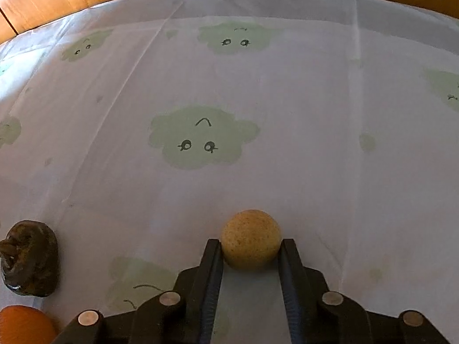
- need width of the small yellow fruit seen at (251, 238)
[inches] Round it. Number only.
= 1
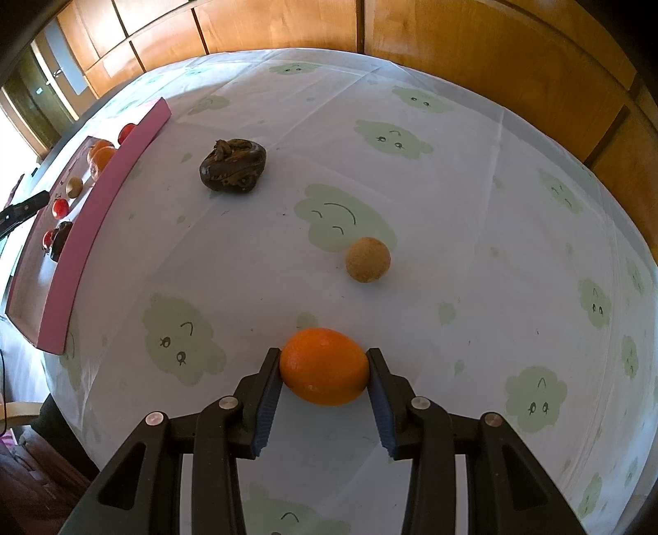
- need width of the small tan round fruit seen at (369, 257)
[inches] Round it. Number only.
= 1
